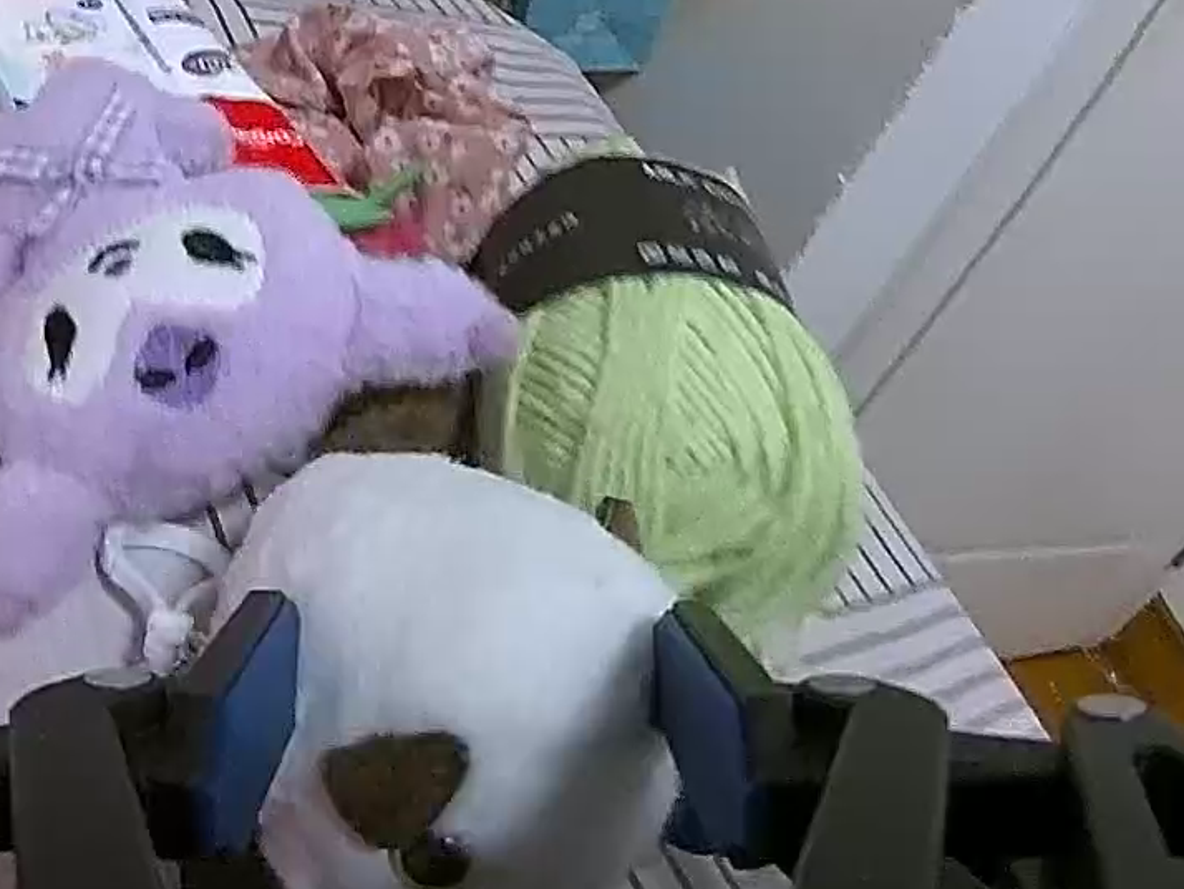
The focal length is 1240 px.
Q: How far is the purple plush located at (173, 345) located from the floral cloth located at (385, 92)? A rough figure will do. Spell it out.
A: five inches
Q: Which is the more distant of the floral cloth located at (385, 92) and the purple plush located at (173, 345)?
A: the floral cloth
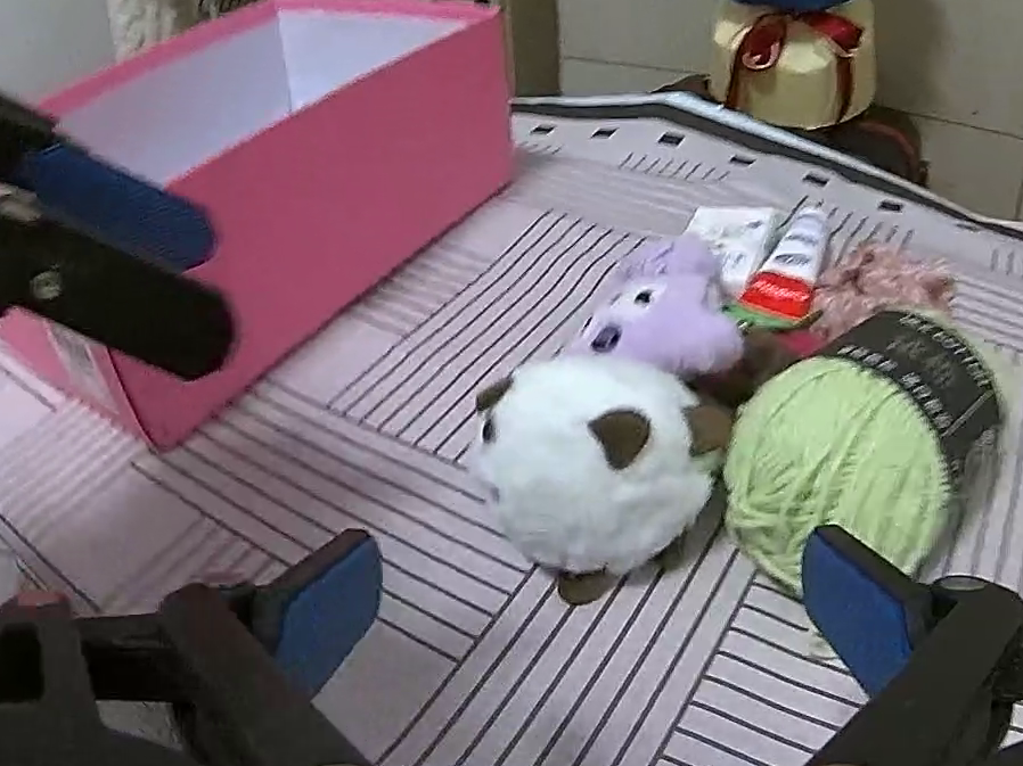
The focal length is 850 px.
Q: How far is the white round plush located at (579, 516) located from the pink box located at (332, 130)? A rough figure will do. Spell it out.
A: nine inches
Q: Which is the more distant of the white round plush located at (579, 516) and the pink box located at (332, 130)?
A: the pink box
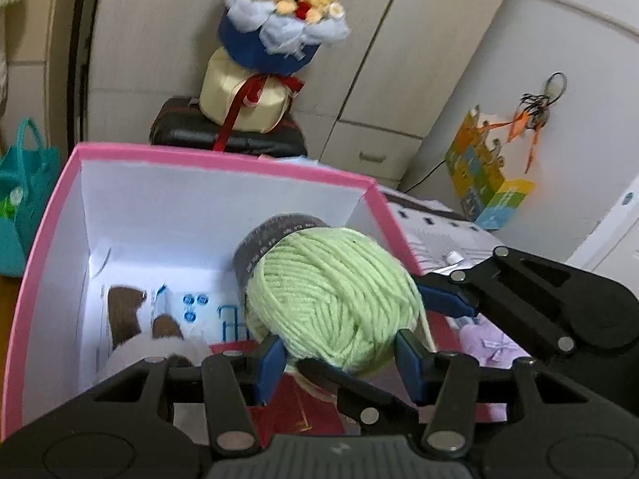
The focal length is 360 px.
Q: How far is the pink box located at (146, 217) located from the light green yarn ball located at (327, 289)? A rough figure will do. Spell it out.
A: six inches
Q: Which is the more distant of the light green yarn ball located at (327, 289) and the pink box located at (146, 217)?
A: the pink box
